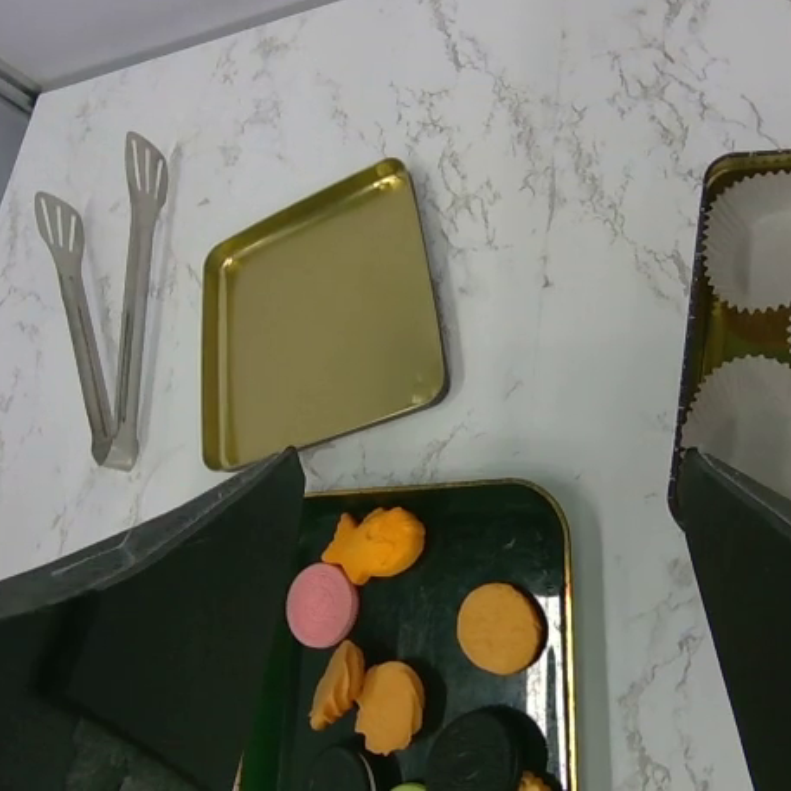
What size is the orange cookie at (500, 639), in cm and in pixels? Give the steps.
Real size ≈ 4.1 cm
Edges: (500, 584), (500, 674)
Apparent size = 674 - 584 = 90 px
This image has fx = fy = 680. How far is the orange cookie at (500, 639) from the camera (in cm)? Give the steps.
Distance = focal length * real size / apparent size = 680 * 4.1 / 90 = 31.0 cm
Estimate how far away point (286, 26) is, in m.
0.560
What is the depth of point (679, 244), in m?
0.360
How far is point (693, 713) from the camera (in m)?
0.291
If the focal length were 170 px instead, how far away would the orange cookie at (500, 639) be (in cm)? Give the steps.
Distance = focal length * real size / apparent size = 170 * 4.1 / 90 = 7.7 cm
